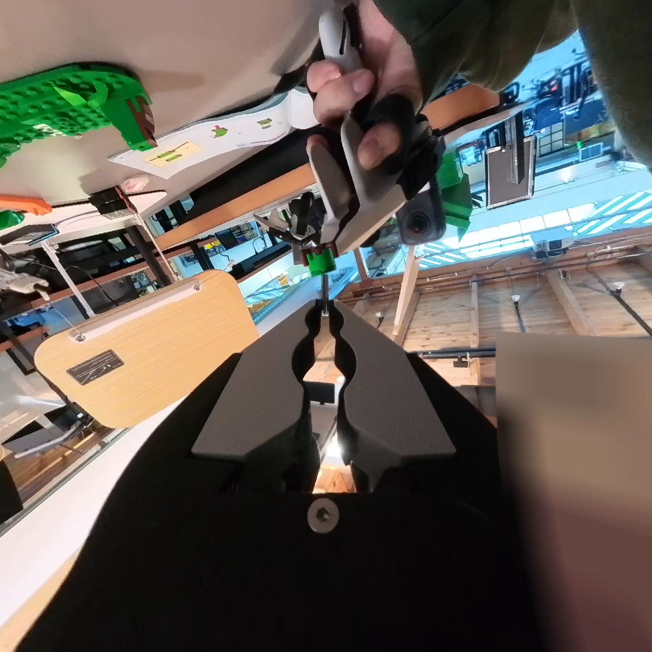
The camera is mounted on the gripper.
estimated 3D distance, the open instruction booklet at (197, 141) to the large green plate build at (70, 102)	172 mm
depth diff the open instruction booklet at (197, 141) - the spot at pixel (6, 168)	87 mm
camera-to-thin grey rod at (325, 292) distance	144 mm
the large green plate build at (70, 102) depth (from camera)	163 mm
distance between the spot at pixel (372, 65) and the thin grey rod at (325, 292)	165 mm
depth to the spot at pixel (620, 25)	120 mm
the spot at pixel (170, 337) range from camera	534 mm
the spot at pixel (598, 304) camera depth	3923 mm
